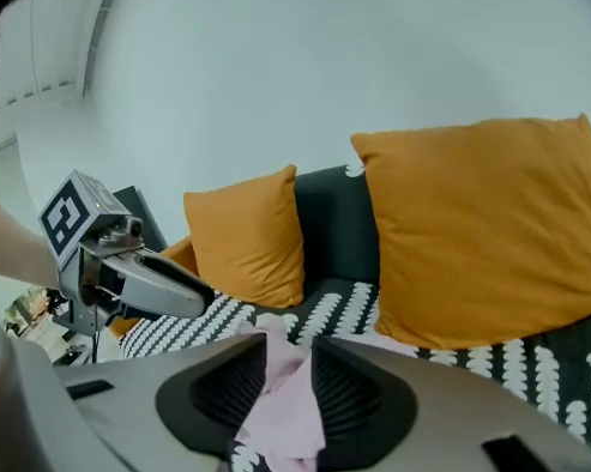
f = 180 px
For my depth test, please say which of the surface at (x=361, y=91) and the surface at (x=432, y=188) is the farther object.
The surface at (x=361, y=91) lies farther out.

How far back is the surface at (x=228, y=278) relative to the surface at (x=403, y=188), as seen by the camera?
It's 254 millimetres deeper.

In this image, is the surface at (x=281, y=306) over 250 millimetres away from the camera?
Yes.

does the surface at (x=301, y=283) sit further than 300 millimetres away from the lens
Yes.

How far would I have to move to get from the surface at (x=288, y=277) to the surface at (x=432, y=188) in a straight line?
Around 365 millimetres.

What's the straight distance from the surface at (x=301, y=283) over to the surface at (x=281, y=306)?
The distance is about 81 millimetres.

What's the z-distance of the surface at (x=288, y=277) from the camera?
459 millimetres.

